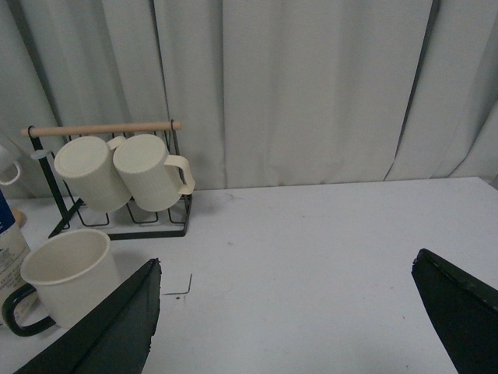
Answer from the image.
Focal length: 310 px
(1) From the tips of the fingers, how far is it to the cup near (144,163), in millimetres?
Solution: 360 mm
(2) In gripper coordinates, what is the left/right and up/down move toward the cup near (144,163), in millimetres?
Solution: left 152 mm, then down 109 mm
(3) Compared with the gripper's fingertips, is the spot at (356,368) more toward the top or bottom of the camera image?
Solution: bottom
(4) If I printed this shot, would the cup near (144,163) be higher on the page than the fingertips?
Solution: yes
